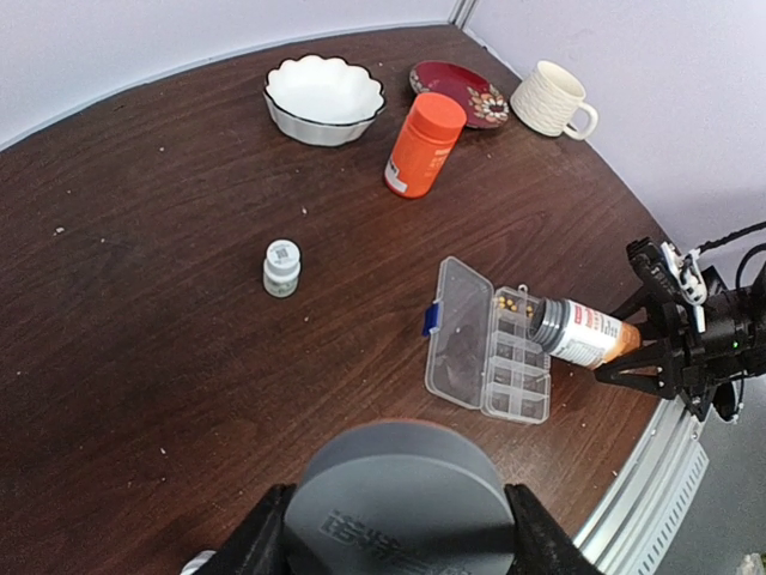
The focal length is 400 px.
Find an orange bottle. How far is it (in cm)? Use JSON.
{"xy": [435, 122], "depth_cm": 33.5}
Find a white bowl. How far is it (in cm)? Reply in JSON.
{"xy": [323, 102], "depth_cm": 44.4}
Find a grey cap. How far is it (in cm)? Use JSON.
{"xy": [397, 496], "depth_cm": 7.2}
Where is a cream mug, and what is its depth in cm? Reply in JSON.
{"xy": [546, 101], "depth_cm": 52.1}
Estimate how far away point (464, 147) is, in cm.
49.4
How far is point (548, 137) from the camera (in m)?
0.58
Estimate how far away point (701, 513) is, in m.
0.36
